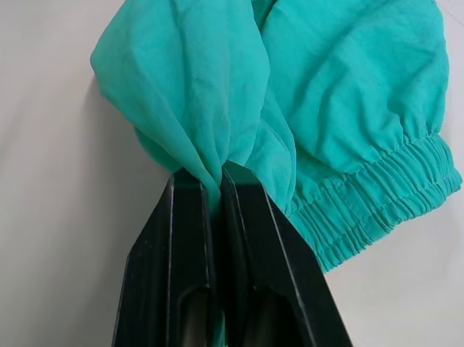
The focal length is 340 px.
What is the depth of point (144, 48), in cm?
10.1
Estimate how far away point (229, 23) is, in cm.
11.1
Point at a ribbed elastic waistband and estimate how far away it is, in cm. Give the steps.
Pixel: (352, 212)
Opposite edges: (360, 168), (394, 226)
Span in the image = sqrt((394 - 360)**2 + (226 - 168)**2) = 67 px
Actual span ~ 2.5 cm
Depth = focal length * actual span / span in the image = 340 * 2.5 / 67 = 12.7 cm
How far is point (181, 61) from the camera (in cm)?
9.8
